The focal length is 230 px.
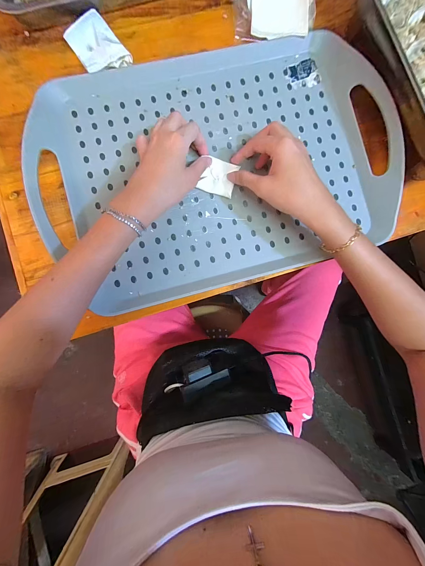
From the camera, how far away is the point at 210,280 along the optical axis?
306 mm

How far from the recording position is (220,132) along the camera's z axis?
0.319 metres

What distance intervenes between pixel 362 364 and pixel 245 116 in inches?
44.31

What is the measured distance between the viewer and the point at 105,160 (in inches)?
12.11

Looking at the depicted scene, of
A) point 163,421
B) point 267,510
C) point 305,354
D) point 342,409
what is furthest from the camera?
point 342,409

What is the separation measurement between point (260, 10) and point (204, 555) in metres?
0.570

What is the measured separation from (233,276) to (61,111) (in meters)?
0.304

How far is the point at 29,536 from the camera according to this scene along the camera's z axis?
0.766 meters

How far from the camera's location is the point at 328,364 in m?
1.117

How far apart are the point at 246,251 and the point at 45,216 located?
241 mm

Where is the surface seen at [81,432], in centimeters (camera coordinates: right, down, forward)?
(-54.7, 62.5, 97.7)

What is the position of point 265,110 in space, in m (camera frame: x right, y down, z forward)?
(0.074, -0.239, 0.325)

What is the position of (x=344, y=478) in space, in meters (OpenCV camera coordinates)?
(0.118, 0.175, 0.210)

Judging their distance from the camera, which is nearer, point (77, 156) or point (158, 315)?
point (77, 156)

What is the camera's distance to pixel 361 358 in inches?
41.23

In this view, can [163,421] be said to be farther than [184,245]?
Yes

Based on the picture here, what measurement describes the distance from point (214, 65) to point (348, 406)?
1.272 meters

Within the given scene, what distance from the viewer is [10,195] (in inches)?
11.90

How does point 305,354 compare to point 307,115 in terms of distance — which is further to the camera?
point 305,354

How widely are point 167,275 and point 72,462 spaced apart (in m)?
1.066

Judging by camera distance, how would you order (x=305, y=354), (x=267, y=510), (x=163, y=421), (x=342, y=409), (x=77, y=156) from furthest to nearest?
(x=342, y=409)
(x=305, y=354)
(x=163, y=421)
(x=77, y=156)
(x=267, y=510)

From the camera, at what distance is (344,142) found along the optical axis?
326mm

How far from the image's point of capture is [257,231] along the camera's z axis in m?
0.317
